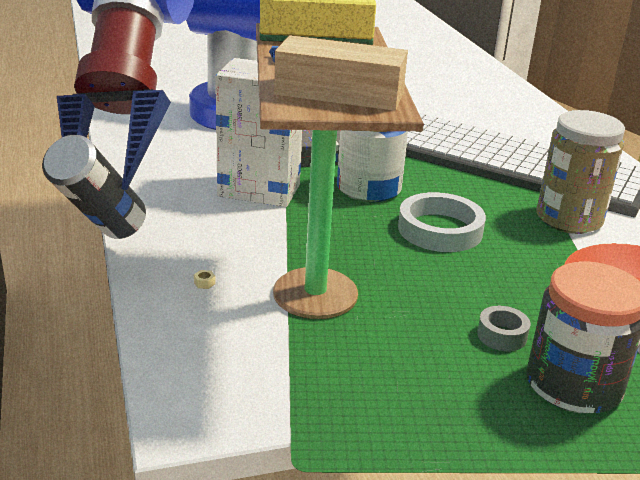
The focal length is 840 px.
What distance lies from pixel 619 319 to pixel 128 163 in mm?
481

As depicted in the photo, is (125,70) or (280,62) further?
(125,70)

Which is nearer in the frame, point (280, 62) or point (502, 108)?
point (280, 62)

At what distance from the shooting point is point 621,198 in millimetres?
1042

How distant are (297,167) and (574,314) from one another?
0.452 metres

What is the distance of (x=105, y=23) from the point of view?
881 millimetres

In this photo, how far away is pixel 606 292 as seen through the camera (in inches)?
27.12

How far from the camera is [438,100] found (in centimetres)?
135.0

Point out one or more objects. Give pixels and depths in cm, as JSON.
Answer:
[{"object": "box", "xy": [251, 148], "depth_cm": 98.4}]

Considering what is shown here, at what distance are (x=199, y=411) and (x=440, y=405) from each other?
0.204 m

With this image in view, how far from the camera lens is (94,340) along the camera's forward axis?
82.39 inches

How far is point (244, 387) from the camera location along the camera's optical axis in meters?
0.729

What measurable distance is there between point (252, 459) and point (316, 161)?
0.270 m

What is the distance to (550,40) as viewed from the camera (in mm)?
3659

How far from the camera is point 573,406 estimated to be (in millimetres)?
711

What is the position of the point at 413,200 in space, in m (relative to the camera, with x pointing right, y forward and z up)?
(0.110, 0.993, 0.047)

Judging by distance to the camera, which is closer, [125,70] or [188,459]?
[188,459]

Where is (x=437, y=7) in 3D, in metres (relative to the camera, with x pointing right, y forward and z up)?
(0.345, 2.473, 0.682)
